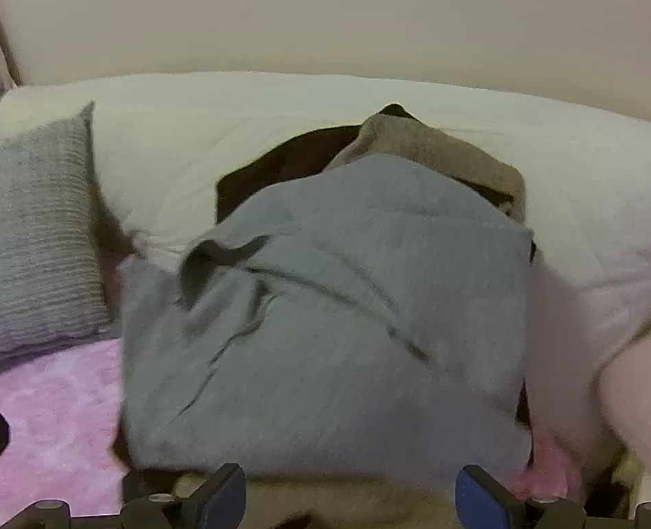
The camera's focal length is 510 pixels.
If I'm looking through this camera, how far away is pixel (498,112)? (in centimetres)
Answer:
About 45.5 centimetres.
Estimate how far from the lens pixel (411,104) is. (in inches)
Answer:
About 19.9 inches.
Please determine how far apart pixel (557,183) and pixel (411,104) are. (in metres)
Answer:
About 0.175 metres.
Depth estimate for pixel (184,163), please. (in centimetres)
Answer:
About 66.3 centimetres.
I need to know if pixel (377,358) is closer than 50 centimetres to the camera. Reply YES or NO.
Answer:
YES.
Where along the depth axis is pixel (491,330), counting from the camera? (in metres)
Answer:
About 0.334 metres.
